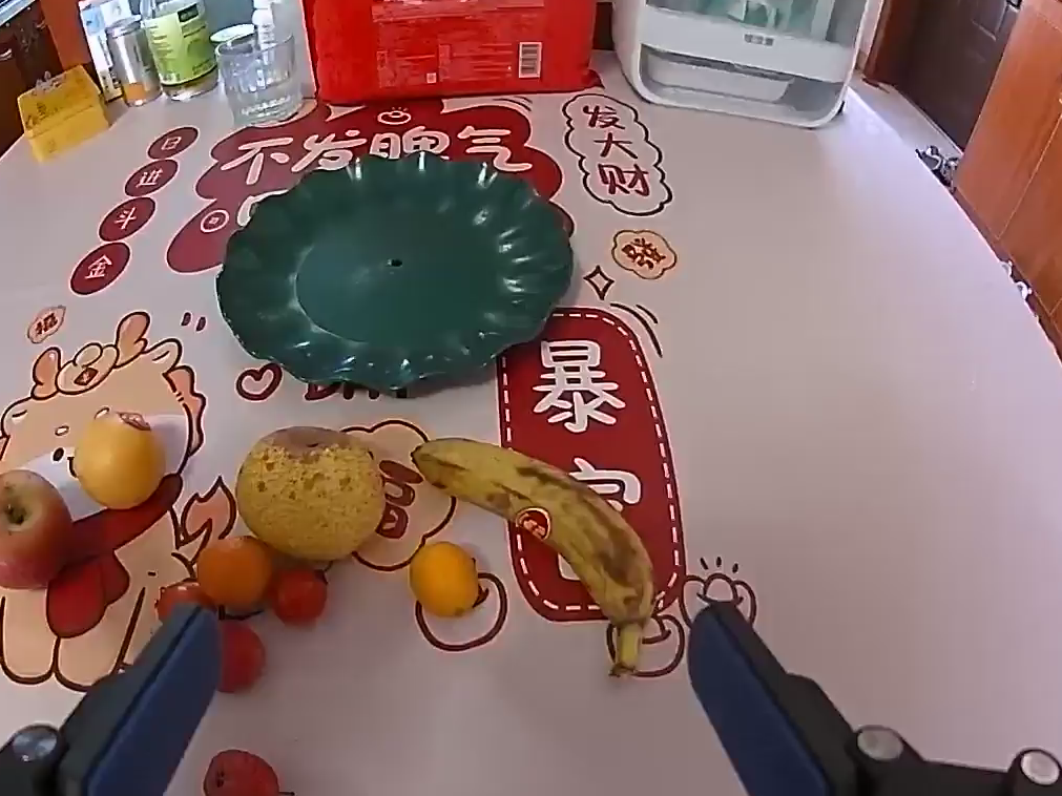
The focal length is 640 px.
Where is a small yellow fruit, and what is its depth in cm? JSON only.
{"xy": [443, 572], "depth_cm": 28.8}
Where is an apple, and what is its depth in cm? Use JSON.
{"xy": [18, 525], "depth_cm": 27.9}
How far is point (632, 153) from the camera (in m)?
0.53
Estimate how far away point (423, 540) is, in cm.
32.6
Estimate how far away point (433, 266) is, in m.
0.43
